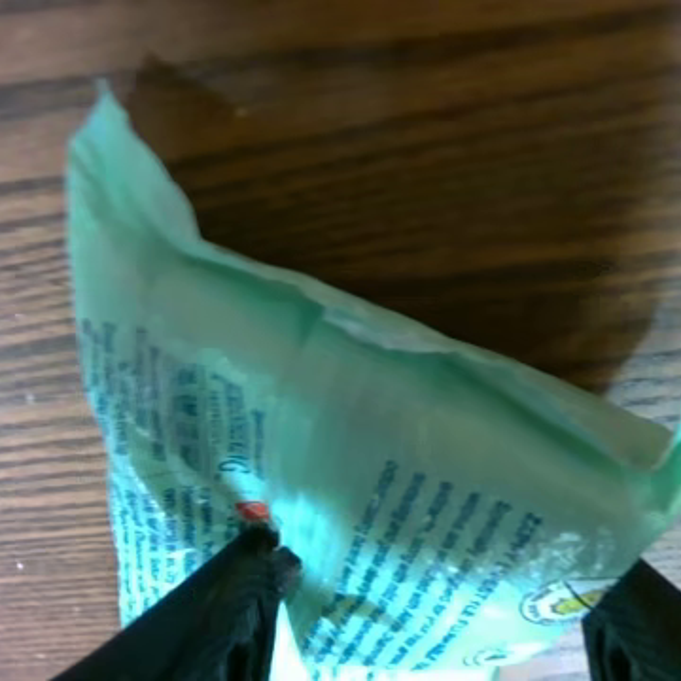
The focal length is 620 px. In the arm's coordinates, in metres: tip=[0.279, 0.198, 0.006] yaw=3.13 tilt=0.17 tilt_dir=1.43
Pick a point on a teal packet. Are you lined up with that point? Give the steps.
Teal packet: pixel (466, 490)
Spot straight below the gripper: (432, 563)
Gap right in the image ≈ 0.005 m
Gap up in the image ≈ 0.026 m
Image right, in the arm's axes = (cos(yaw), sin(yaw)) = (cos(3.13), sin(3.13)) = (-1.000, 0.012)
Image up, in the arm's axes = (-sin(yaw), cos(yaw)) = (-0.012, -1.000)
Move = gap right * image right + gap up * image up = 0.005 * (-1.000, 0.012) + 0.026 * (-0.012, -1.000) = (-0.005, -0.026) m
Goal = tip + move = (0.279, 0.198) + (-0.005, -0.026) = (0.274, 0.172) m
Length of the move = sqrt((-0.005)^2 + (-0.026)^2) = 0.026 m
Lined up (within 0.02 m)? 0.026 >= 0.02, so no
